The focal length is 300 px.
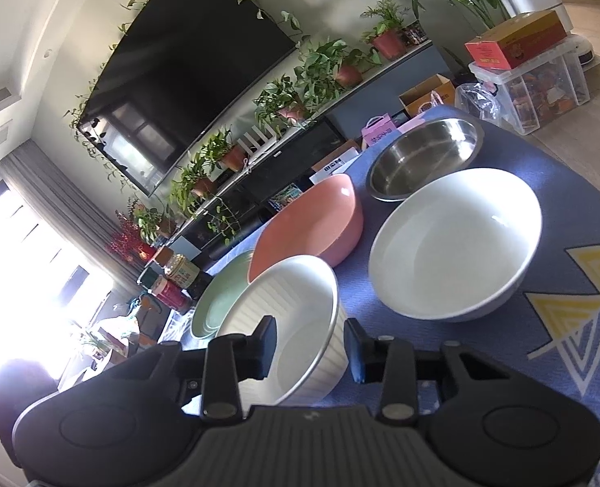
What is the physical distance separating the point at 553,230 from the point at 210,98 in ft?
5.45

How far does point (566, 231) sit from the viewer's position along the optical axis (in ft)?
0.36

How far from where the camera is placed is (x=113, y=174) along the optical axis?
1.89 metres

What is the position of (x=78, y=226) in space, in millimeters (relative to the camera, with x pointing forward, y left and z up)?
(1982, 1813, 153)

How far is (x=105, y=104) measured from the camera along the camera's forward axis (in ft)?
4.92

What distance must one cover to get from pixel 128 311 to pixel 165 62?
1730mm

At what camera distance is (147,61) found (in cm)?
131.0

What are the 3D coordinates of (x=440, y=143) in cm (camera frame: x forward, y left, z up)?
(23.6, -12.3, 8.9)

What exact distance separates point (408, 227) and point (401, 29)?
4.411ft

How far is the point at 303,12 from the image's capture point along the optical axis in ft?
3.81

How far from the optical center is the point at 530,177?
5.84 inches

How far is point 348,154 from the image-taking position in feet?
4.15

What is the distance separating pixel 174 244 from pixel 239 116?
0.99 meters

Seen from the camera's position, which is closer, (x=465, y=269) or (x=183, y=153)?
(x=465, y=269)

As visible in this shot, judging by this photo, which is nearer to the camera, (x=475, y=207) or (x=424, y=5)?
(x=475, y=207)

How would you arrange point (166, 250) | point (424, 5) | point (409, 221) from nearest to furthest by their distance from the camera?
point (409, 221), point (166, 250), point (424, 5)

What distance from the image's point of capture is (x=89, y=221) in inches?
81.23

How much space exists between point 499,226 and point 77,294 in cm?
264.6

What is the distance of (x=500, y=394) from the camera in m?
0.05

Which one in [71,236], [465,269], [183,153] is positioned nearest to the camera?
[465,269]

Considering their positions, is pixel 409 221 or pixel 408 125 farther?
pixel 408 125

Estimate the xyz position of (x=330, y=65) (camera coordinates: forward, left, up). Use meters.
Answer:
(1.116, -0.123, 0.752)

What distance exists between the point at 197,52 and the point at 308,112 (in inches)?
26.94
